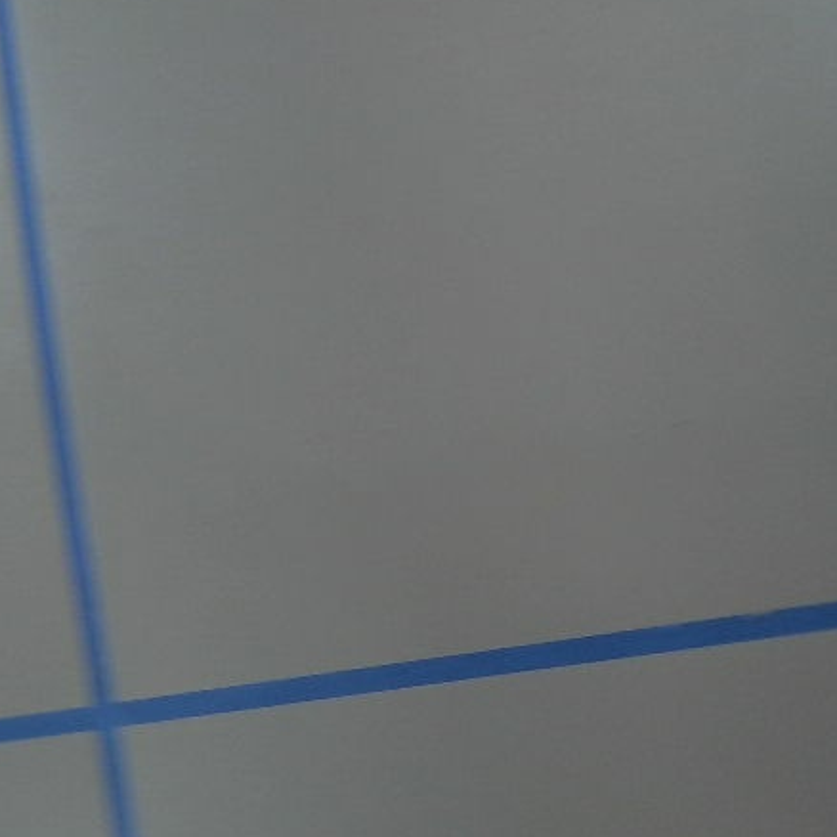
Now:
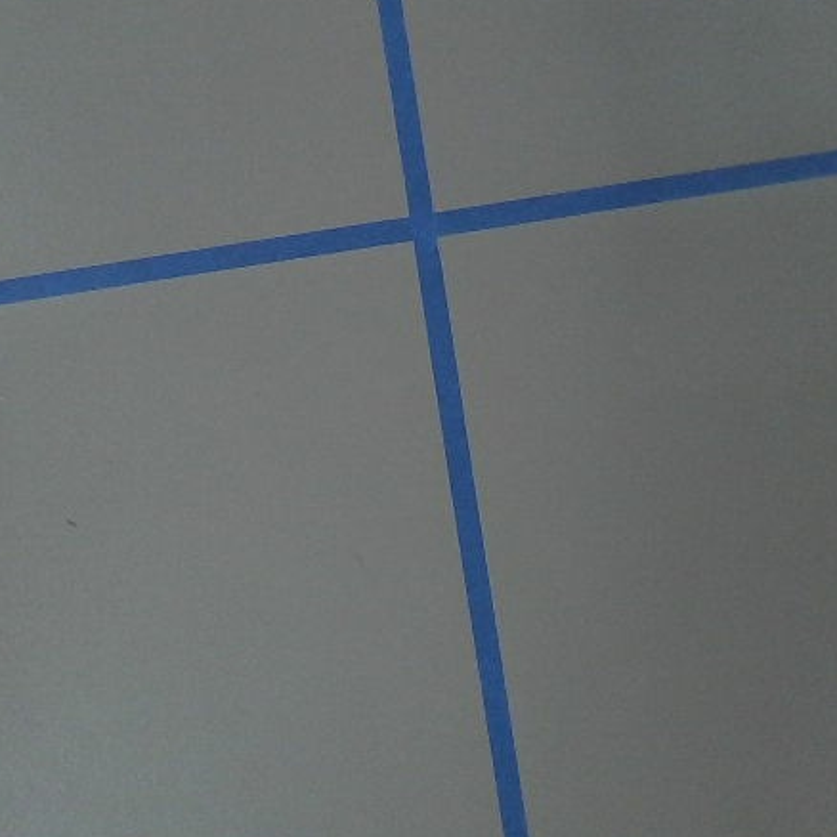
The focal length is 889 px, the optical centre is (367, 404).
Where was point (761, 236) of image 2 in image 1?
[392, 737]
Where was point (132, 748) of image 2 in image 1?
out of view
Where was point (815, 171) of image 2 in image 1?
[444, 670]
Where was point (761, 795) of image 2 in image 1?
out of view
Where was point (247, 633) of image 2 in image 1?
out of view
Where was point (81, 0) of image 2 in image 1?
out of view
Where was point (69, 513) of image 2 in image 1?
out of view
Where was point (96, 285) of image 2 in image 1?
out of view
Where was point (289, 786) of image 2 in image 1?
out of view
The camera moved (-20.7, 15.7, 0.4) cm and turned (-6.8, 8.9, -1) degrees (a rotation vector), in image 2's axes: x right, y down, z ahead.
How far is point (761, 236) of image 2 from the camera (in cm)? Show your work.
In image 1: (392, 737)
Lens distortion: small
Corrected for the turn = (392, 737) rotated by (6.8, -8.9, 1) degrees = (250, 622)
Disparity in x = 250 - 761 = -511 px
Pixels from centre = 250 - 367 = -117 px
Depth = (focal length * move right - pixels from centre * move ahead) / disparity = (889 * (-20.7) - (-117) * 0.4) / (-511) = (-18402.3 - (-46.8)) / (-511) = -18355.5 / (-511) = 35.9 cm
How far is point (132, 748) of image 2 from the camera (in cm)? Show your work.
In image 1: out of view, so can't triangulate
Depth by eye ~ 36.8 cm
